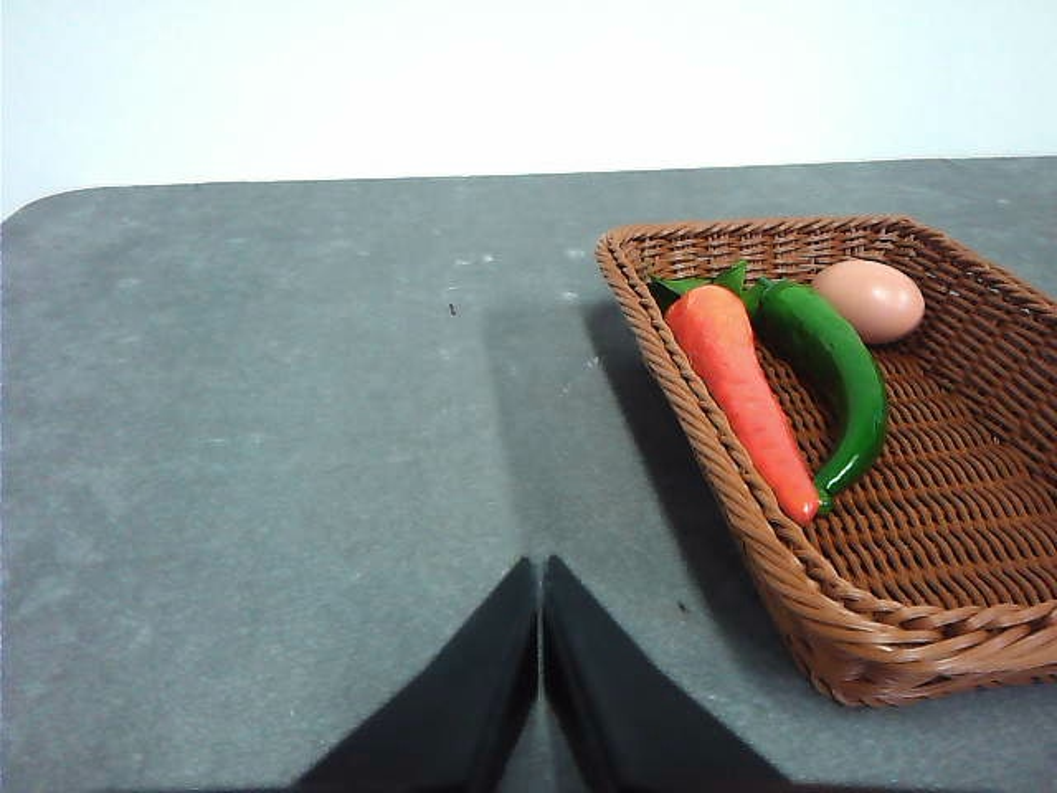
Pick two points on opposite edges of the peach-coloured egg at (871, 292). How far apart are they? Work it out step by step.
True size ≈ 5.3 cm
Edges: (842, 261), (910, 333)
Size in the image = √((910 − 842)² + (333 − 261)²) = 99 px
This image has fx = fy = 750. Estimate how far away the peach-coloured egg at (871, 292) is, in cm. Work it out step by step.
Distance from the camera = focal length × true size / size in the image = 750 × 5.3 / 99 = 40.2 cm
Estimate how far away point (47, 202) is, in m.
0.657
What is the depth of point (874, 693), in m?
0.215
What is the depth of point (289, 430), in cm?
36.8
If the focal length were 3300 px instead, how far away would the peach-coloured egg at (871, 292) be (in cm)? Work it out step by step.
Distance from the camera = focal length × true size / size in the image = 3300 × 5.3 / 99 = 176.7 cm
